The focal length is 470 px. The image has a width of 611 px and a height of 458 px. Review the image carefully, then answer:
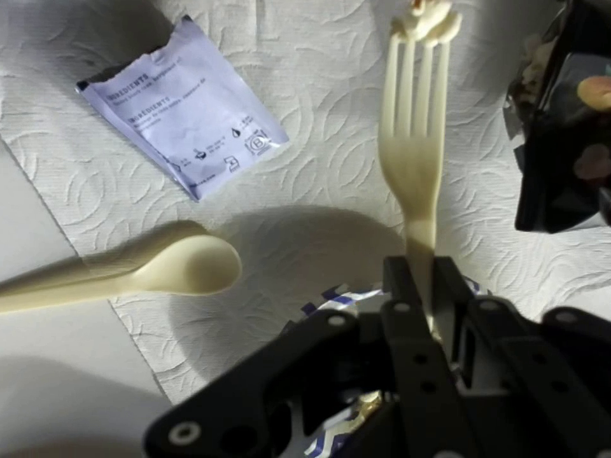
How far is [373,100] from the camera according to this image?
22.7 cm

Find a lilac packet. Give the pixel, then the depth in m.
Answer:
[190, 114], 0.209 m

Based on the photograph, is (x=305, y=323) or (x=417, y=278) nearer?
(x=305, y=323)

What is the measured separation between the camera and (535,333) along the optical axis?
113mm

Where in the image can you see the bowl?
[340,303]

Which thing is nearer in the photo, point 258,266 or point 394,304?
point 394,304

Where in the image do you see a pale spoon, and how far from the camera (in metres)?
(182, 271), 0.253 metres

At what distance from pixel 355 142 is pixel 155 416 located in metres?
0.219

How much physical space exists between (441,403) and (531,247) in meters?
0.220

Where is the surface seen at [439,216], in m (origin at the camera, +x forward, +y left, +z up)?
(0.257, -0.075, 0.007)

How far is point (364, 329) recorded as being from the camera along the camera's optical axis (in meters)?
0.124

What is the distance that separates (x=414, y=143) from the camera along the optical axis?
16.4 centimetres

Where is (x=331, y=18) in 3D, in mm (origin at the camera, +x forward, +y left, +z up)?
(210, -12, 95)

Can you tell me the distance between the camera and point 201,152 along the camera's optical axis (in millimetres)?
221

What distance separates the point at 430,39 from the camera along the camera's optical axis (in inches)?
6.15

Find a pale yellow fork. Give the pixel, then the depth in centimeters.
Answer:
(413, 159), 16.4 centimeters

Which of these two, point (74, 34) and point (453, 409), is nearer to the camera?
point (453, 409)

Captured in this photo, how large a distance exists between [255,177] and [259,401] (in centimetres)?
15.9

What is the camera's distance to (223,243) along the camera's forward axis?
0.253 m

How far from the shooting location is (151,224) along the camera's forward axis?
24.8 centimetres

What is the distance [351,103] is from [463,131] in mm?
60
